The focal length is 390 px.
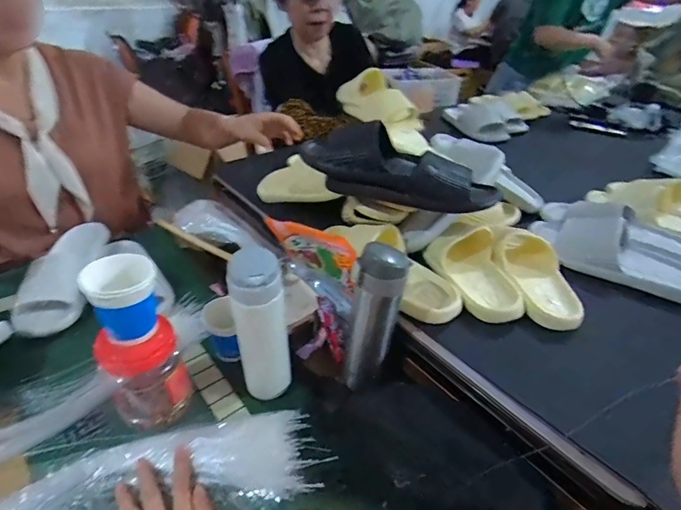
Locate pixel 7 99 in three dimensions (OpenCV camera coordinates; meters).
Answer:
(-0.630, -0.295, 0.737)

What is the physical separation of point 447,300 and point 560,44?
5.085ft

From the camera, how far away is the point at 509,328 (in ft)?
1.794

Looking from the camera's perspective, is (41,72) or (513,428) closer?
(513,428)

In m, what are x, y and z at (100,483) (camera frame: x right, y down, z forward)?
(-0.281, 0.267, 0.455)

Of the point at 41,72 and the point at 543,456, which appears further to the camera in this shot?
the point at 41,72

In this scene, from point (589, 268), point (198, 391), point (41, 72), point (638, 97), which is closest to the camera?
point (198, 391)

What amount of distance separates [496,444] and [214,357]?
41.9cm

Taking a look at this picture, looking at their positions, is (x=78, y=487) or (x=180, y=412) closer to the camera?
(x=78, y=487)

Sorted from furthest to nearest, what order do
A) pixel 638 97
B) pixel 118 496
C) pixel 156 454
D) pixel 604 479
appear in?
pixel 638 97 → pixel 156 454 → pixel 118 496 → pixel 604 479

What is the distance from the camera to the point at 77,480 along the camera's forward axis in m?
0.452

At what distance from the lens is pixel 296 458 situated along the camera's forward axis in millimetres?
455

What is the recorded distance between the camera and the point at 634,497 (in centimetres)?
38.1

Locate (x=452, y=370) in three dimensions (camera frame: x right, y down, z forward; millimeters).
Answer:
(147, 151, 507)

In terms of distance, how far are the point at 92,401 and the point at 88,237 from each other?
36.0 cm

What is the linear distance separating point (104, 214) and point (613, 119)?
5.000 ft

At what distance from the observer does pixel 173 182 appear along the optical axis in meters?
2.601

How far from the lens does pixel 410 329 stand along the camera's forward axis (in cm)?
55.6

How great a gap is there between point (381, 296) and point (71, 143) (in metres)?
0.789

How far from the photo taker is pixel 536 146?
118.0 centimetres

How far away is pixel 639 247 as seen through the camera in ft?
2.180

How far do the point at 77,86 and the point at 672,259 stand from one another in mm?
1188

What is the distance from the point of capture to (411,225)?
2.250 feet
